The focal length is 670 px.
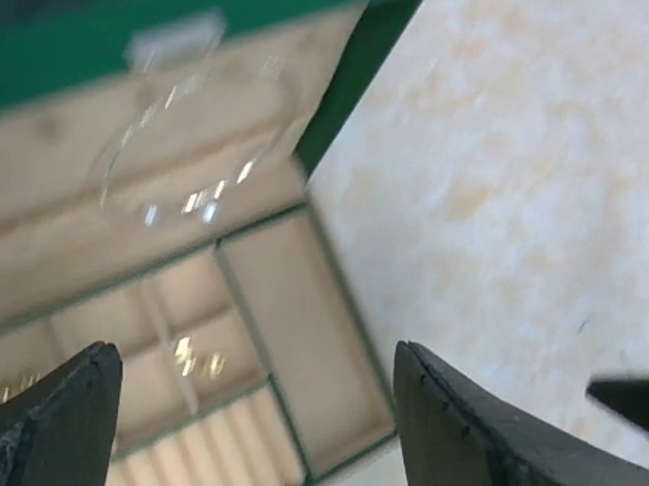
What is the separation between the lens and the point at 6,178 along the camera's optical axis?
26.4 centimetres

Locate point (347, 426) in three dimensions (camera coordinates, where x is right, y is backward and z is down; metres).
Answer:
(0.013, -0.405, 0.113)

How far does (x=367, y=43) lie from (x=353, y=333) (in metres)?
0.181

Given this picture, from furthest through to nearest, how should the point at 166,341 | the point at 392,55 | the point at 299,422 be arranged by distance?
the point at 392,55 > the point at 299,422 > the point at 166,341

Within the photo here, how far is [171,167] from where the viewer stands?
0.345 meters

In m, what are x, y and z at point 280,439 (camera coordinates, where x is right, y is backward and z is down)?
(-0.027, -0.383, 0.115)

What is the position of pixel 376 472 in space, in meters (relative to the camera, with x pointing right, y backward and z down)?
(0.036, -0.469, 0.163)

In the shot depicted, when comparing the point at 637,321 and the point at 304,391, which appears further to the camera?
the point at 637,321

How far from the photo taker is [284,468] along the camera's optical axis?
1.249 feet

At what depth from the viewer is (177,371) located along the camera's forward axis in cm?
36.6

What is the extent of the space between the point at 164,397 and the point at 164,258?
0.078 m

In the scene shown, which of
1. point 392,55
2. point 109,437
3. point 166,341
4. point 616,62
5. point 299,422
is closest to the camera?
point 109,437

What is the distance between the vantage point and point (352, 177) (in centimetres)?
49.7

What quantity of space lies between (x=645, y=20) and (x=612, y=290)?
0.876 ft

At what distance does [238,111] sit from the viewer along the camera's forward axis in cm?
34.4

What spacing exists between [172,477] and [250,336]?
0.300 feet

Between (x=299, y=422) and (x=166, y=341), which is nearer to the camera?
(x=166, y=341)

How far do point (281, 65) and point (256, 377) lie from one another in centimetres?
17.7

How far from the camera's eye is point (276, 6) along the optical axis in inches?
9.24

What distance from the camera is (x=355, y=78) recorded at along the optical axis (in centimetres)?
34.6

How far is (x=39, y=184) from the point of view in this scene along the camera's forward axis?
28.9 cm

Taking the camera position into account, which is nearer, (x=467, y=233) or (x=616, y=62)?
(x=467, y=233)

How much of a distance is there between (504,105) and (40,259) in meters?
0.399
